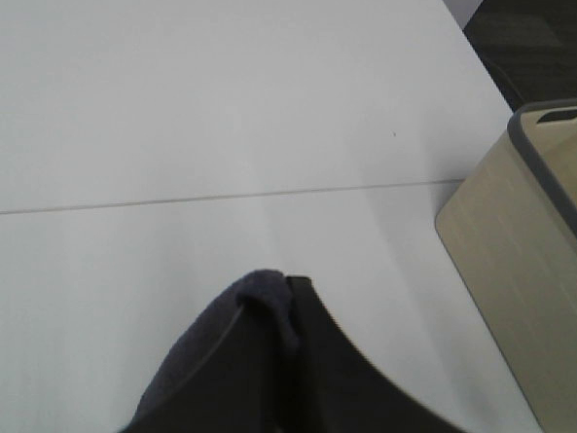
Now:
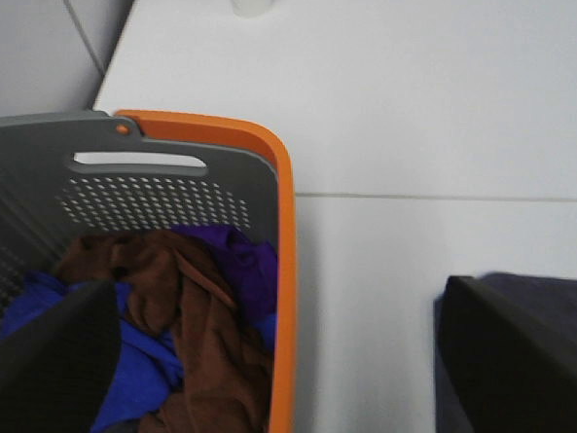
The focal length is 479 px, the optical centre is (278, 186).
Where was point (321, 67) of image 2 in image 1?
out of view
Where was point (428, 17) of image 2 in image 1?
[77, 39]
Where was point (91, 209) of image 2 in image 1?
out of view
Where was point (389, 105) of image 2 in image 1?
[26, 123]
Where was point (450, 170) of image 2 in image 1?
[79, 182]
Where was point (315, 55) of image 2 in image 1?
out of view
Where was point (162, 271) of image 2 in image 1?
out of view
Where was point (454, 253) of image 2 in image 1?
[72, 256]
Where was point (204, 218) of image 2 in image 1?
out of view
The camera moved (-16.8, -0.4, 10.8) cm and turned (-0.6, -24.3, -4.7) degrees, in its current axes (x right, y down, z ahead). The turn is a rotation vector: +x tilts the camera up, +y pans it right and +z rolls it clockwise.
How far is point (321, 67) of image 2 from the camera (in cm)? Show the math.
In image 1: out of view, so can't triangulate
Depth ≈ 63.6 cm
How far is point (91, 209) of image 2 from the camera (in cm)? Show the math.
In image 1: out of view, so can't triangulate
Depth ≈ 44.4 cm
